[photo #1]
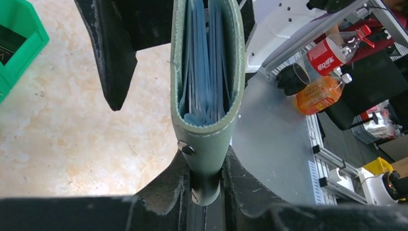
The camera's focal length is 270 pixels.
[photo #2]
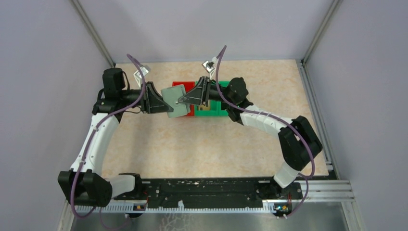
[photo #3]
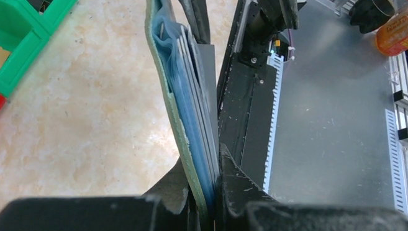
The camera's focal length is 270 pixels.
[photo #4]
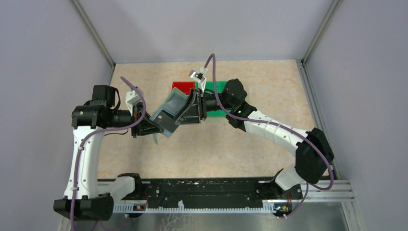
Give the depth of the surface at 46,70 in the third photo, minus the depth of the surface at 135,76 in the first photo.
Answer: -14.7 centimeters.
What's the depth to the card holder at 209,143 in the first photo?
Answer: Approx. 8.7 centimeters.
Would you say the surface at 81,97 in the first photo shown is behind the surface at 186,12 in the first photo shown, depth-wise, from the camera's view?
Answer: Yes.
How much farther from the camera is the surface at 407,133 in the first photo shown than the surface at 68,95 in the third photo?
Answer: 358.9 centimeters.
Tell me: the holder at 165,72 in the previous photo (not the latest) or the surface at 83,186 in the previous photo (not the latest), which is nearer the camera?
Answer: The holder at 165,72 in the previous photo (not the latest).
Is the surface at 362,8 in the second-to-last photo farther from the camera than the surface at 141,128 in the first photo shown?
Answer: Yes.
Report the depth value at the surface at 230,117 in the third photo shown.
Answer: Approx. 53.2 centimeters.
